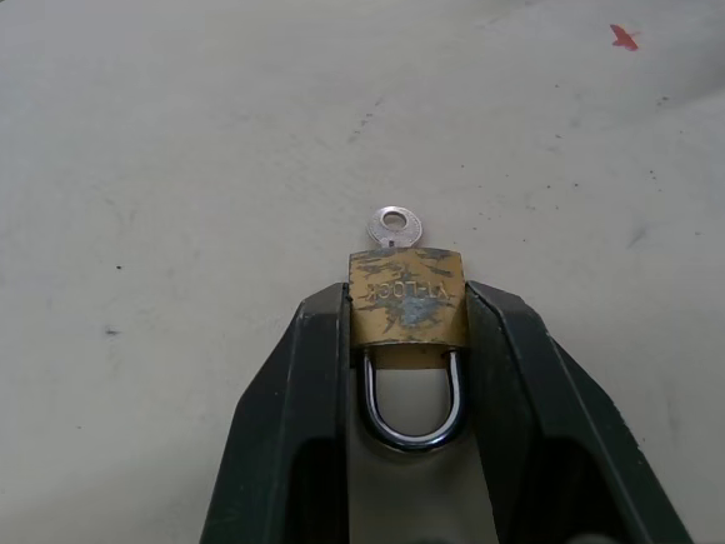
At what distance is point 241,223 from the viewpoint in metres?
0.120

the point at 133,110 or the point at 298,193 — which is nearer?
the point at 298,193

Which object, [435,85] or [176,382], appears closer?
[176,382]

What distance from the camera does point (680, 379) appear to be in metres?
0.096

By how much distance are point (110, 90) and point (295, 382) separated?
0.129m

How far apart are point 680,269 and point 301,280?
8.6cm

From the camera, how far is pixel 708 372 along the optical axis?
97mm

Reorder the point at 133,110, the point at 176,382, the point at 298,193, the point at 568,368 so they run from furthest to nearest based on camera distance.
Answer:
1. the point at 133,110
2. the point at 298,193
3. the point at 176,382
4. the point at 568,368

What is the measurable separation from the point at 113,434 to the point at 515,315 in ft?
0.253

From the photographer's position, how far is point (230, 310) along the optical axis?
10.6cm

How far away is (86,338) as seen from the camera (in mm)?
104

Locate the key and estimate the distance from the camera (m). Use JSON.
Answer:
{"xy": [394, 226], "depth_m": 0.113}

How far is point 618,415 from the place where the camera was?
0.065 metres

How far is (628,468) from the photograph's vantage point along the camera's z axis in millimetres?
60

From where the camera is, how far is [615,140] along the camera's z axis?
5.30 inches

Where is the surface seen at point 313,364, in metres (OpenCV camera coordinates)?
(-0.007, 0.014, 0.073)

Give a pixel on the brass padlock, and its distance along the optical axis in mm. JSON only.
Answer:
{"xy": [408, 302], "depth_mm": 103}

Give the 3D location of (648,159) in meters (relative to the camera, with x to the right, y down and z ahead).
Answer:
(0.076, -0.030, 0.130)
